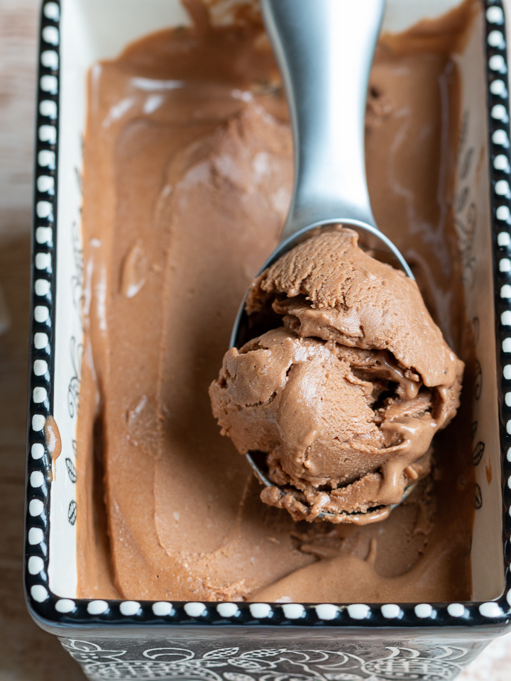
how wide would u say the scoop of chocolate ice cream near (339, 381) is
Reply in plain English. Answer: 58 mm wide.
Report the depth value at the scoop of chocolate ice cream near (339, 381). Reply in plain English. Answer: It's about 264 mm away.
